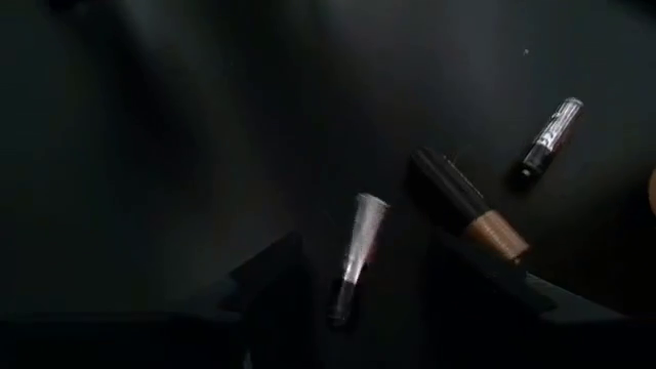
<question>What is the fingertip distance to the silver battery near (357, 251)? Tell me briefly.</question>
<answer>Looks like 0.011 m.</answer>
